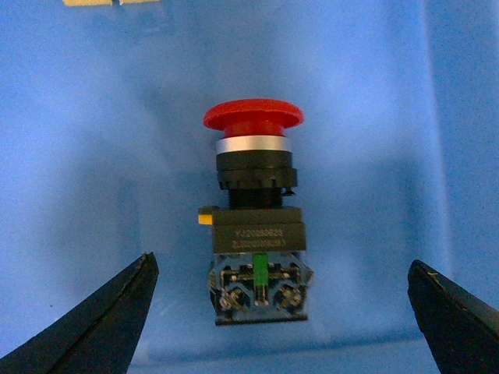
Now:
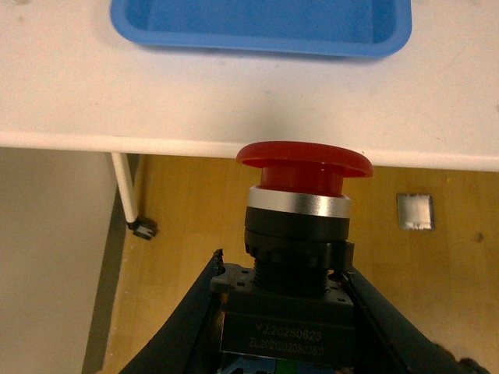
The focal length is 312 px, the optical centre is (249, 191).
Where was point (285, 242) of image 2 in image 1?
moved
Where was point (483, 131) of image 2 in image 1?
out of view
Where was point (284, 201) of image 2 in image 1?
moved
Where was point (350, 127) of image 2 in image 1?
out of view
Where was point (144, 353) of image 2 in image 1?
on the gripper
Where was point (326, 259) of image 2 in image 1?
on the gripper
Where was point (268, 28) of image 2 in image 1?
hidden
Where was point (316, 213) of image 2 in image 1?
moved
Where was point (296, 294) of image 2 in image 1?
on the gripper
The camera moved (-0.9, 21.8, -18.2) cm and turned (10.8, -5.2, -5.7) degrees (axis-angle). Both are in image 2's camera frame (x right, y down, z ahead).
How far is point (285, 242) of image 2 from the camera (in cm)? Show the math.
In image 1: it moved, so can't triangulate
Depth by eye ≈ 7.5 cm
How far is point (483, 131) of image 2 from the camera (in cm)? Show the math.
In image 1: out of view, so can't triangulate
Depth by eye ≈ 28.8 cm
